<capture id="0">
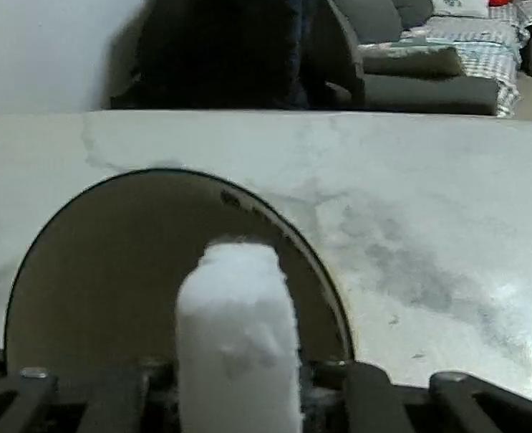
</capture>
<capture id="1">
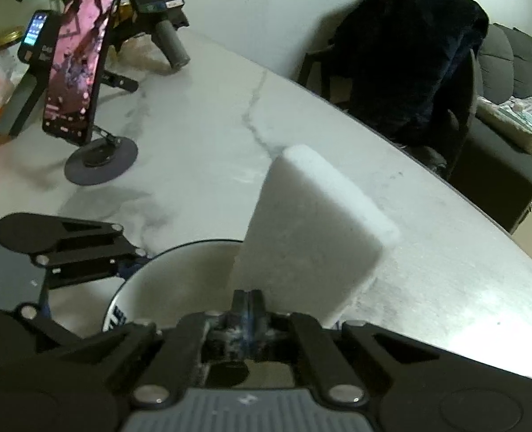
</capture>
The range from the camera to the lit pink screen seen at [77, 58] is 25 cm.
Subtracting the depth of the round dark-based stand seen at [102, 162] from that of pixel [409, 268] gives -7 cm.
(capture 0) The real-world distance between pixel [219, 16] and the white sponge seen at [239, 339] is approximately 106 cm.
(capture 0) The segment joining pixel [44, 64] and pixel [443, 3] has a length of 246 cm.
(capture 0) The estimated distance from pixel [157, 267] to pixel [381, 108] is 109 cm.
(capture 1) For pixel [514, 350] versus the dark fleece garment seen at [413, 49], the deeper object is the dark fleece garment seen at [413, 49].
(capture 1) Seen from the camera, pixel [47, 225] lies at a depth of 17 cm.
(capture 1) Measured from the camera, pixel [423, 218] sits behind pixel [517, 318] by 8 cm.
